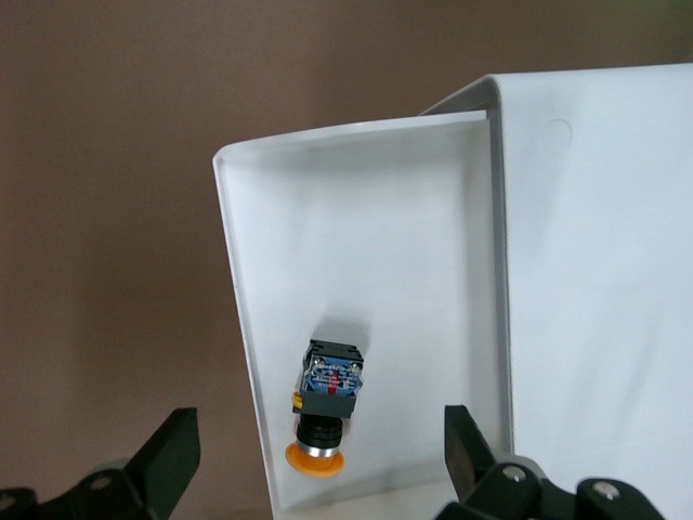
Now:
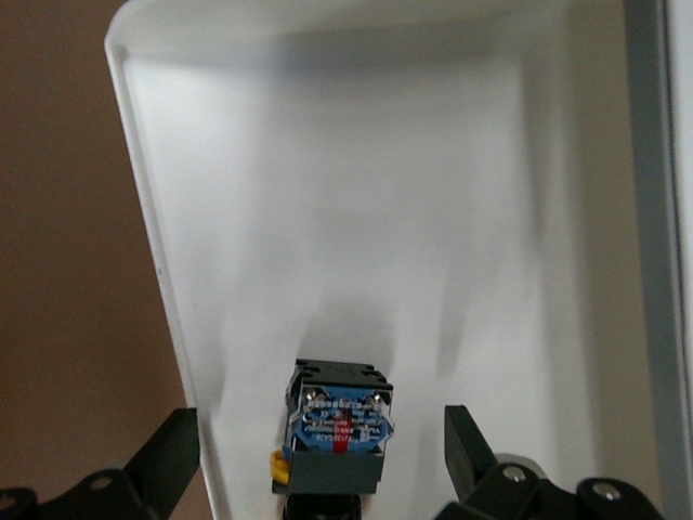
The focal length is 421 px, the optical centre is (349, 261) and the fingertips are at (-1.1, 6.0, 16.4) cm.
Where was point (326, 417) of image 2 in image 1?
[325, 373]
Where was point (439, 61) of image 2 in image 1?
[408, 162]
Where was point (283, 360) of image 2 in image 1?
[302, 339]
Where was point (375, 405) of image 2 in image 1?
[353, 369]
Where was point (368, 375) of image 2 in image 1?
[351, 352]
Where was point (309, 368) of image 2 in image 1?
[317, 346]
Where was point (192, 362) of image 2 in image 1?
[249, 337]
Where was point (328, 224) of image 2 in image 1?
[335, 261]
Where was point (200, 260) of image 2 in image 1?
[259, 279]
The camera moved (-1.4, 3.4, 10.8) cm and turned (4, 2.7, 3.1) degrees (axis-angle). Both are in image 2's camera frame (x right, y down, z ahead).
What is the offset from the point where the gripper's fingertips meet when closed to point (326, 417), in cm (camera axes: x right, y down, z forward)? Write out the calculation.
Same point in image 1: (325, 373)
Lens distortion: small, but the point shifts too little to triangulate reliably
Depth by eye ≈ 14.2 cm
Right of the camera = (x − centre x) × depth / focal length = (326 − 349) × 14.2 / 421 = -0.8 cm
Down from the camera = (y − centre y) × depth / focal length = (417 − 261) × 14.2 / 421 = 5.3 cm
From the fingertips = (right, down, depth) − fingertips = (-0.8, 5.3, 14.2) − (-1.1, 6.0, 16.4) = (0.3, -0.7, -2.2) cm
Between the fingers? yes
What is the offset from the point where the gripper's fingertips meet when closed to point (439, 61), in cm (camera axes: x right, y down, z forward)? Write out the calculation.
Same point in image 1: (408, 162)
Lens distortion: small
Corrected for the turn = (408, 162) rotated by (-4, -2.7, -3.1) degrees = (383, 191)
Disparity in y = 191 − 61 = 130 px
Pixels from centre = 191 − 261 = -70 px
Depth = (focal length × move down − pixels from centre × move ahead) / disparity = (421 × 3.4 − (-70) × 10.8) / 130 = (1431.4 − (-756)) / 130 = 2187.4 / 130 = 16.8 cm
Right of the camera = (x − centre x) × depth / focal length = (439 − 349) × 16.8 / 421 = 3.6 cm
Down from the camera = (y − centre y) × depth / focal length = (61 − 261) × 16.8 / 421 = -8.0 cm
From the fingertips = (right, down, depth) − fingertips = (3.6, -8.0, 16.8) − (-1.1, 6.0, 16.4) = (4.7, -14.0, 0.4) cm
Between the fingers? no
